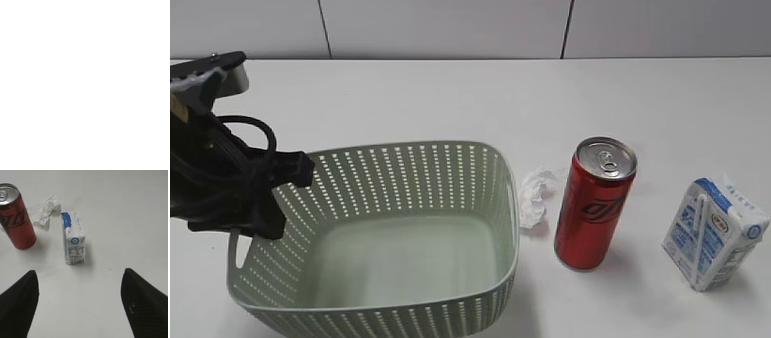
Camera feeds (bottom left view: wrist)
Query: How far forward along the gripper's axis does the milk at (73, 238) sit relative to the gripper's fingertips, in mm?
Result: Roughly 176 mm.
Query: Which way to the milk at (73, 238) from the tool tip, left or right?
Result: Easy: left.
